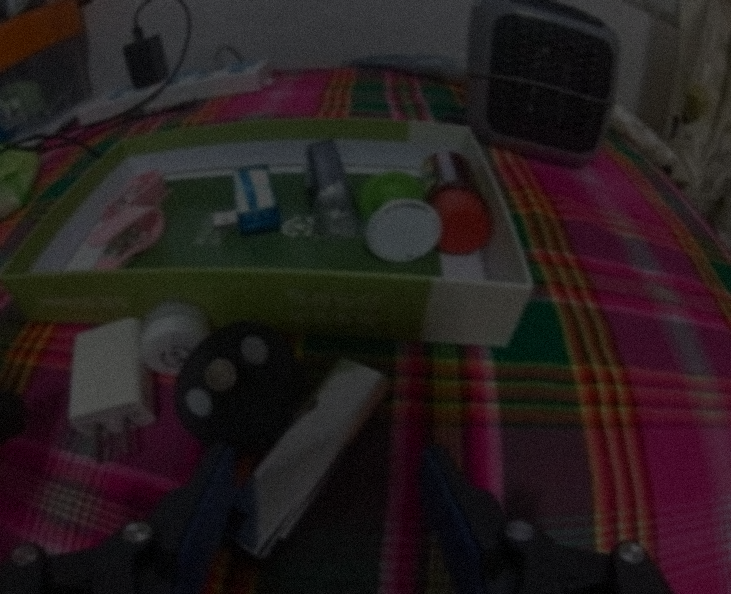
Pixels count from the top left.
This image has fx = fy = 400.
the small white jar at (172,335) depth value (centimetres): 13
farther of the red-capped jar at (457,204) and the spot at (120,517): red-capped jar at (457,204)
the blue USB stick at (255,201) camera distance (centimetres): 20
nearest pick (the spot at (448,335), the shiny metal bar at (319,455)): shiny metal bar at (319,455)
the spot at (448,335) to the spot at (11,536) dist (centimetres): 19
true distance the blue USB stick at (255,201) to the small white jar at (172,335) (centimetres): 10
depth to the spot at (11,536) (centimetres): 9
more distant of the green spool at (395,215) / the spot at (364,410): green spool at (395,215)
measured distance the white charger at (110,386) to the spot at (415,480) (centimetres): 11
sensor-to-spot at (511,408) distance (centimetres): 14
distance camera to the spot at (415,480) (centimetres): 12
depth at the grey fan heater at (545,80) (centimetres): 24
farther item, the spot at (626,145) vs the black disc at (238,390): spot at (626,145)
